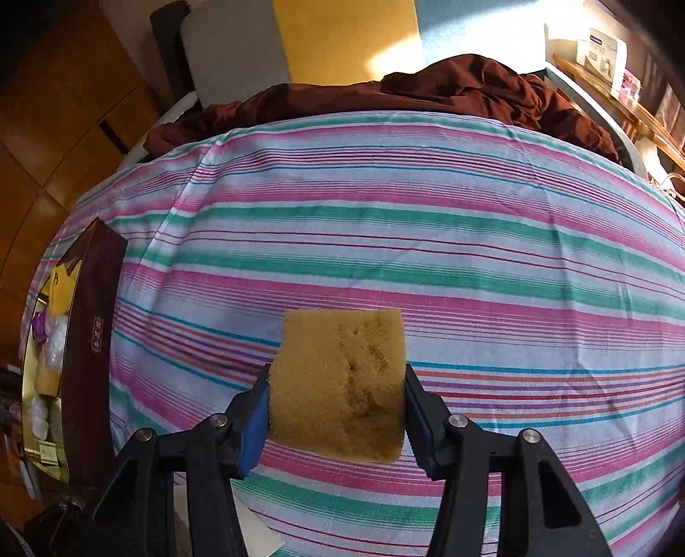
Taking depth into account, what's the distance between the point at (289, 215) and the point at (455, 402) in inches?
6.5 inches
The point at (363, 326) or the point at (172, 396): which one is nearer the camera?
the point at (363, 326)
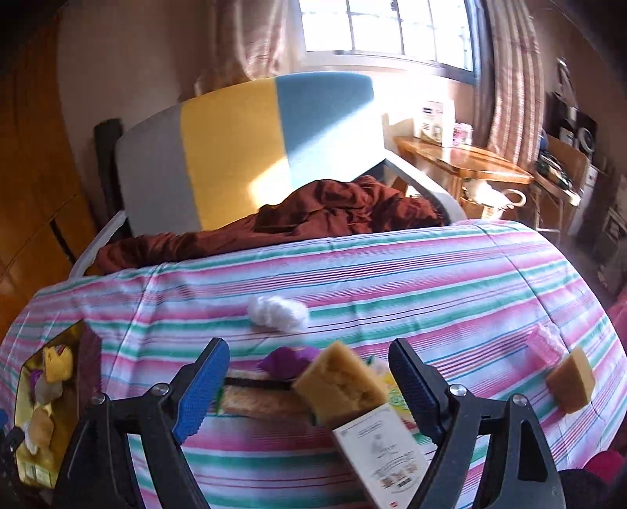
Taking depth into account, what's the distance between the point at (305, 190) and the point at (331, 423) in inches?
19.8 inches
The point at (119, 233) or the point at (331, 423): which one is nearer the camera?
the point at (331, 423)
